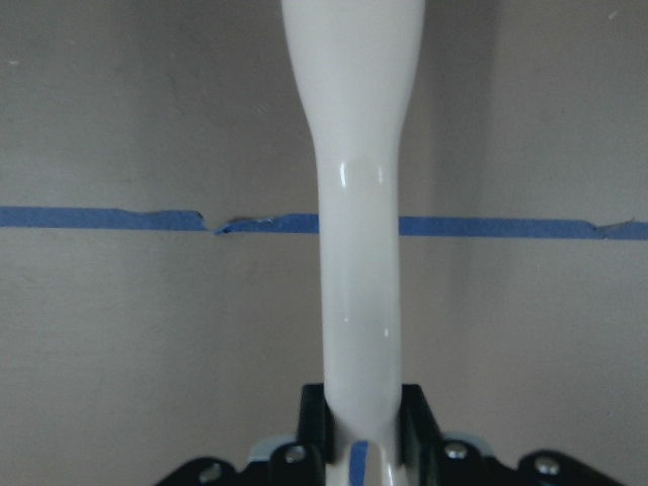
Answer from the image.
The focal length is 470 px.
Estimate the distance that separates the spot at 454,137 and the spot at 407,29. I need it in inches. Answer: Approx. 3.0 inches.
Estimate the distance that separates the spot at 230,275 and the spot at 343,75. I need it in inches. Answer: Approx. 4.9 inches.
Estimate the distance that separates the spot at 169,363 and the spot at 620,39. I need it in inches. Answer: Approx. 10.3 inches.
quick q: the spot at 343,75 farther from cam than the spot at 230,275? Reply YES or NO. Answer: NO.
